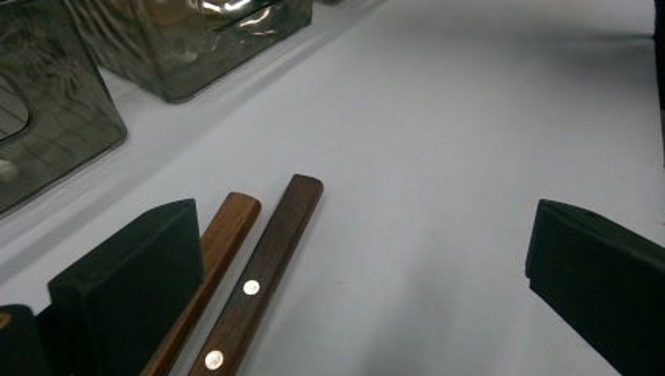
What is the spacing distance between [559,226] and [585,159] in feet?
0.582

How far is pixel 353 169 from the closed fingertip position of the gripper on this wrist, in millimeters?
74

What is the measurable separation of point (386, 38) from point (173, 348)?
0.265 meters

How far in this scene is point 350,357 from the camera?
12.5 cm

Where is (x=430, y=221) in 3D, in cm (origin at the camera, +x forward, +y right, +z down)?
(16.7, 4.8, 1.7)

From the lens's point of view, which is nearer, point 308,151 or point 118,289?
point 118,289

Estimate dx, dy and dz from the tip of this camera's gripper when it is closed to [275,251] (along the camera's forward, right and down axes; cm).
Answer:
(2.6, -3.3, 1.9)

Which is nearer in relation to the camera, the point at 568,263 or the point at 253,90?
the point at 568,263

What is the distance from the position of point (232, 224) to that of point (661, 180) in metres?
0.242

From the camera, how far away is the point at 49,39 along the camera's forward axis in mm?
135

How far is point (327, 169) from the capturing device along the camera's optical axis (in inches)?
7.25

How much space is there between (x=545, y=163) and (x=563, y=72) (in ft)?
0.390

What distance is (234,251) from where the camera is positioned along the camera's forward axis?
14.1cm

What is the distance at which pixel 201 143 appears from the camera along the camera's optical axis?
18.9 centimetres

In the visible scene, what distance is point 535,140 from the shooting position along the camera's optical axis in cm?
21.4

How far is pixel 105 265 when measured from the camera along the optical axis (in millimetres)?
61

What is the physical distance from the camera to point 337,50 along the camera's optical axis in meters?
0.265

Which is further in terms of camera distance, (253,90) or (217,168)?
(253,90)

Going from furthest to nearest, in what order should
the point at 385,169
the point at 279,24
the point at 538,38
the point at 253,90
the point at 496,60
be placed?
the point at 538,38
the point at 496,60
the point at 279,24
the point at 253,90
the point at 385,169

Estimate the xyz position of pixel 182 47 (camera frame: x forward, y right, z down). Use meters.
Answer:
(0.189, -0.084, -0.079)

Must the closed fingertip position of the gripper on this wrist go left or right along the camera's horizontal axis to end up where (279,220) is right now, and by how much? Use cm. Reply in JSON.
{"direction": "left", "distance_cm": 3.3}

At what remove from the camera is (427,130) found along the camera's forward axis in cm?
21.1

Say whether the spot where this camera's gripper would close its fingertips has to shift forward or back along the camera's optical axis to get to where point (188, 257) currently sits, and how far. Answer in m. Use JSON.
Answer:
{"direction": "back", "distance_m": 0.031}

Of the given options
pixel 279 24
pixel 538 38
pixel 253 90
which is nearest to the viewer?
pixel 253 90

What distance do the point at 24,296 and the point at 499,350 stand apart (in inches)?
7.25

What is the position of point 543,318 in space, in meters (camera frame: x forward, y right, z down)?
(0.141, 0.088, 0.055)

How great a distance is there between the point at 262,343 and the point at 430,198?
106 millimetres
